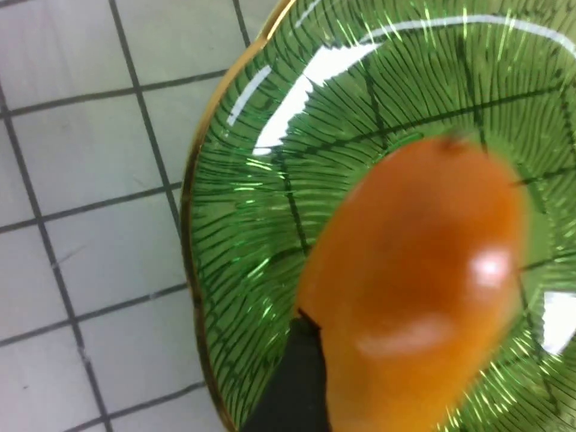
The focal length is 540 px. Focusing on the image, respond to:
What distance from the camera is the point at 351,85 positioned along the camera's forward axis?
22.0 centimetres

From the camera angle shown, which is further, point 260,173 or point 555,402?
point 555,402

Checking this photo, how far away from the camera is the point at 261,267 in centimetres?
21.4

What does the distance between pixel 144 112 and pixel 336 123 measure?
77 mm

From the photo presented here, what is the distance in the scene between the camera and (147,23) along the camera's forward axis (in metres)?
0.218

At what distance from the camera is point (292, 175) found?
0.217 metres

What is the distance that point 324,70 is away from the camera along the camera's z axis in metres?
0.216

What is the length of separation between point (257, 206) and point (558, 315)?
0.149 metres

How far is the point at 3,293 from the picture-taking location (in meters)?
0.198

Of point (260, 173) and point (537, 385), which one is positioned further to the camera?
point (537, 385)

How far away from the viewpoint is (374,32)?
0.718 feet

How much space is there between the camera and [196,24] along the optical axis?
0.224 m

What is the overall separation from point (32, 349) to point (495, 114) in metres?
0.212

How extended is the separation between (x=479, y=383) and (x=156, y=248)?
0.494 feet

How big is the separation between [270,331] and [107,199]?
8.2 cm

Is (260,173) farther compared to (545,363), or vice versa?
(545,363)

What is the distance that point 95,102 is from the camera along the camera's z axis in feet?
0.690

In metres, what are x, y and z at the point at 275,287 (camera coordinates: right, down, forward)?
(-0.005, 0.029, 0.215)

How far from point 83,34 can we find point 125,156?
0.050m

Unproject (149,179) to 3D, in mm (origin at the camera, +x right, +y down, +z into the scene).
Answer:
(-55, -15, 215)

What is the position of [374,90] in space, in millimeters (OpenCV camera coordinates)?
(35, -51, 224)
